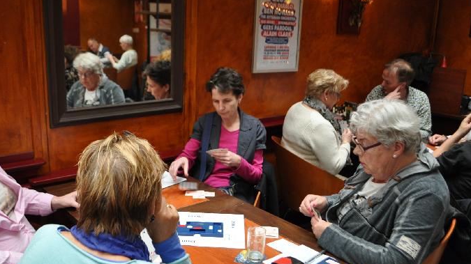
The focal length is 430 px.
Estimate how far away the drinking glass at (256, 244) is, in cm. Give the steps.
Endpoints: (257, 226), (255, 263)
True size ≈ 15.4 cm
Apparent size = √((257 - 255)² + (263 - 226)²) = 37 px
Distance = focal length × true size / apparent size = 430 × 15.4 / 37 = 179.0 cm
